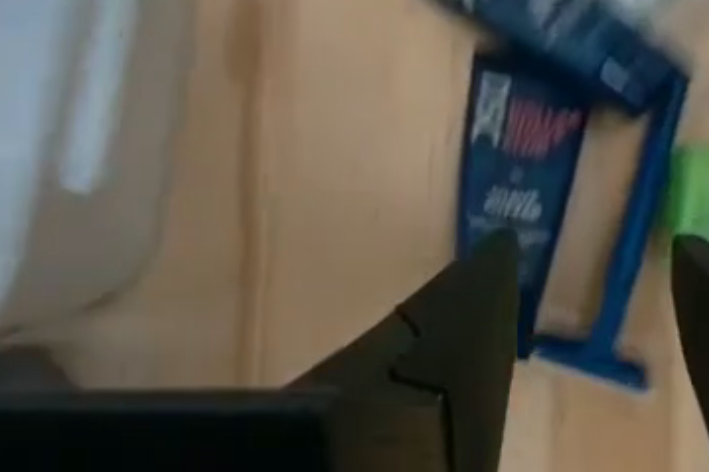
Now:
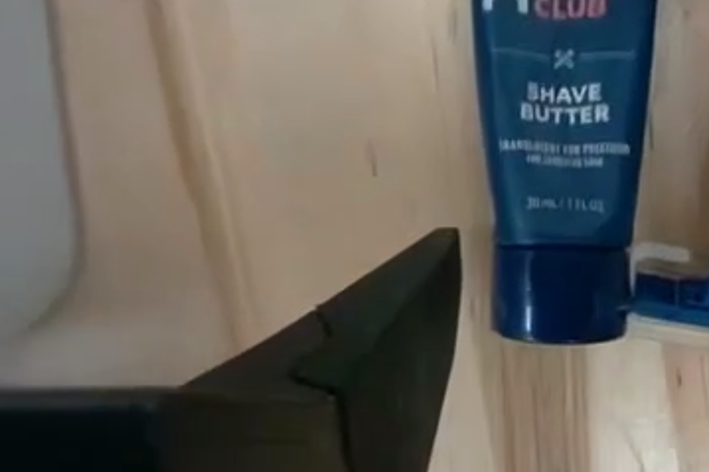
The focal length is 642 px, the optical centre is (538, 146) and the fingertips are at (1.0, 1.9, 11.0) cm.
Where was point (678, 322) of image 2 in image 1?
[567, 366]
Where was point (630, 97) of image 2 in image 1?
[556, 206]
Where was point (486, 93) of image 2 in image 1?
[464, 185]
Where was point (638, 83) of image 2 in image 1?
[561, 200]
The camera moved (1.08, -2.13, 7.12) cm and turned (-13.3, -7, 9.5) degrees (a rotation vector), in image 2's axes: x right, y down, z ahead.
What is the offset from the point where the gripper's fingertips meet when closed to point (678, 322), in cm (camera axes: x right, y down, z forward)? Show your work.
Same point in image 1: (567, 366)
Lens distortion: small
Corrected for the turn = (567, 366) rotated by (13.3, 7, -9.5) degrees = (666, 198)
Disparity in y = 198 − 322 = -124 px
Pixels from centre = 198 − 146 = 52 px
Depth = (focal length × move down − pixels from centre × move ahead) ÷ disparity = (642 × (-2.13) − 52 × 7.12) ÷ (-124) = (-1367.46 − 370.24) ÷ (-124) = -1737.7 ÷ (-124) = 14.0 cm
Right of the camera = (x − centre x) × depth ÷ focal length = (678 − 538) × 14.0 ÷ 642 = 3.1 cm
Down from the camera = (y − centre y) × depth ÷ focal length = (322 − 146) × 14.0 ÷ 642 = 3.8 cm
Offset = (right, down, depth) − fingertips = (3.1, 3.8, 14.0) − (1.0, 1.9, 11.0) = (2.1, 1.9, 3.0) cm
Is that point where the fingertips would close? no
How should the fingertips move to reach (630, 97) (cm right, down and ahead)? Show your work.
Same point in image 1: (556, 206)
Lens distortion: small
Corrected for the turn = (556, 206) rotated by (13.3, 7, -9.5) degrees = (633, 46)
Disparity in y = 46 − 97 = -51 px
Pixels from centre = 46 − 146 = -100 px
Depth = (focal length × move down − pixels from centre × move ahead) ÷ disparity = (642 × (-2.13) − (-100) × 7.12) ÷ (-51) = (-1367.46 − (-712)) ÷ (-51) = -655.46 ÷ (-51) = 12.9 cm
Right of the camera = (x − centre x) × depth ÷ focal length = (630 − 538) × 12.9 ÷ 642 = 1.8 cm
Down from the camera = (y − centre y) × depth ÷ focal length = (97 − 146) × 12.9 ÷ 642 = -1.0 cm
Offset = (right, down, depth) − fingertips = (1.8, -1.0, 12.9) − (1.0, 1.9, 11.0) = (0.8, -2.9, 1.9) cm
Is that point where the fingertips would close? no
